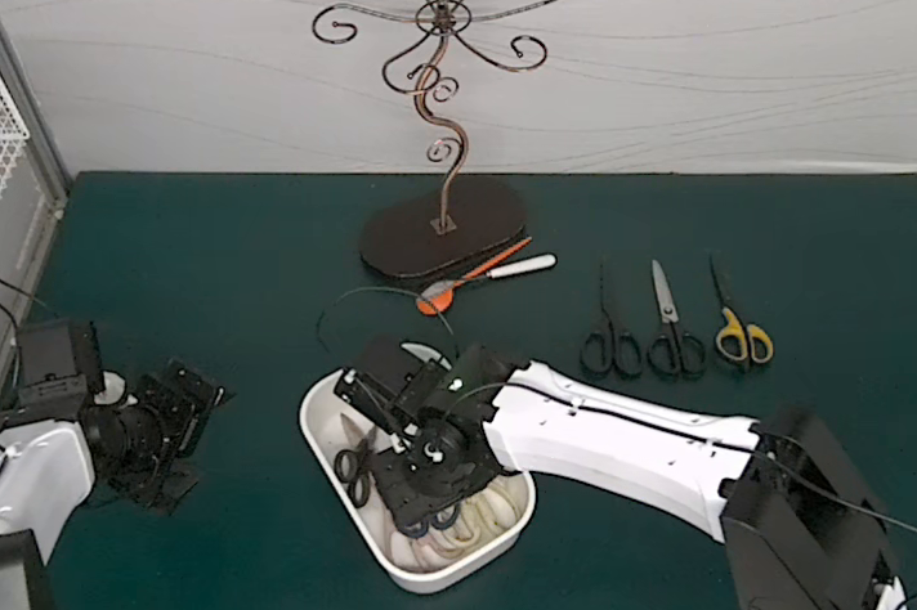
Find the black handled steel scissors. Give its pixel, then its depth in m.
(679, 351), 1.058 m
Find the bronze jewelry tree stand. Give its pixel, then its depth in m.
(451, 227), 1.169 m
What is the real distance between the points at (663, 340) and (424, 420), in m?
0.480
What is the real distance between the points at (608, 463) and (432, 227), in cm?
62.0
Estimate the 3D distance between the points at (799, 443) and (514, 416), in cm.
18.3
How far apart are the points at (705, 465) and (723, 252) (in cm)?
64.7
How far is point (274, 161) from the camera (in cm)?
124.1
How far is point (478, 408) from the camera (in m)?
0.645
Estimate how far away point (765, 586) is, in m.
0.535
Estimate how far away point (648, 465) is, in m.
0.585
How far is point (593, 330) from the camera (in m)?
1.081
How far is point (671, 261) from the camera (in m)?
1.157
